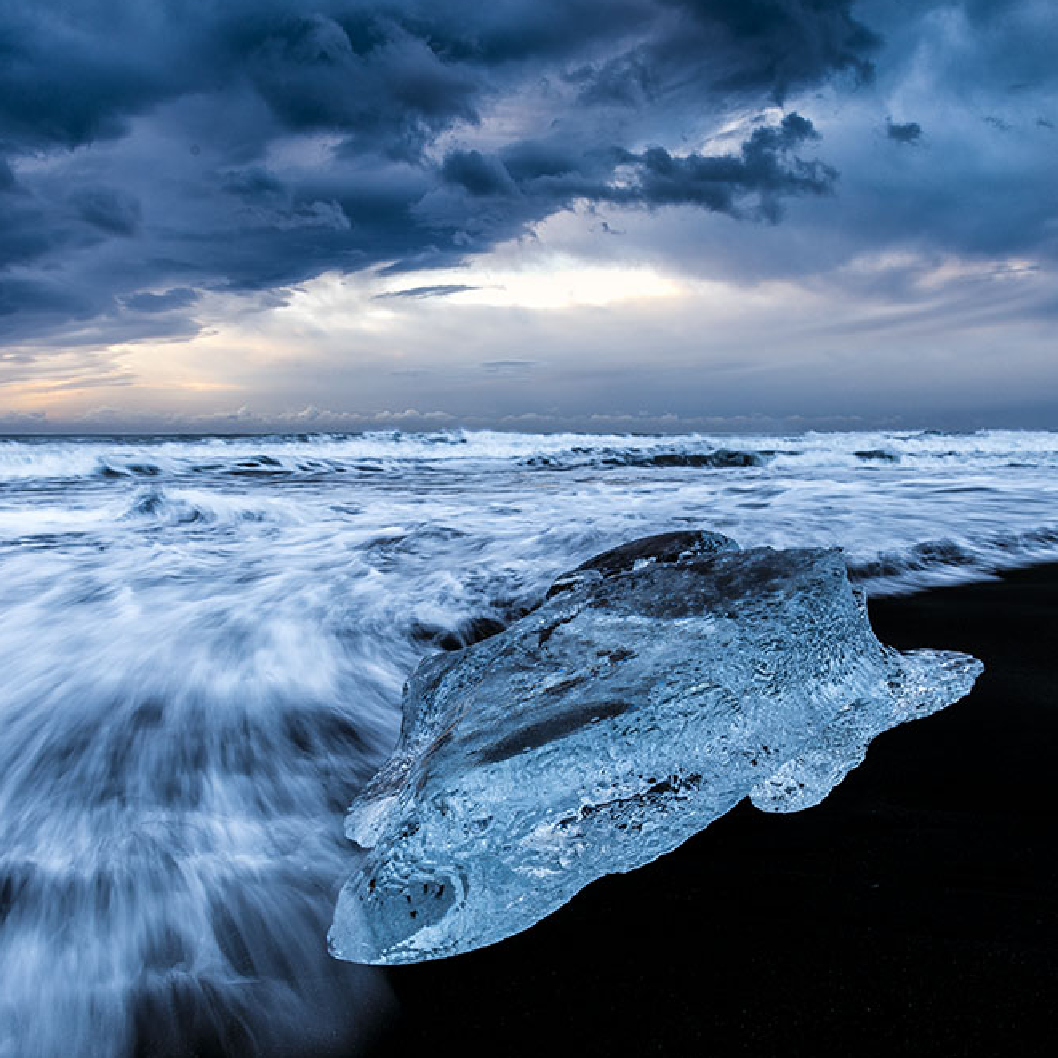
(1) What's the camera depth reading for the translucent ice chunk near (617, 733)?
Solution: 4.3 ft
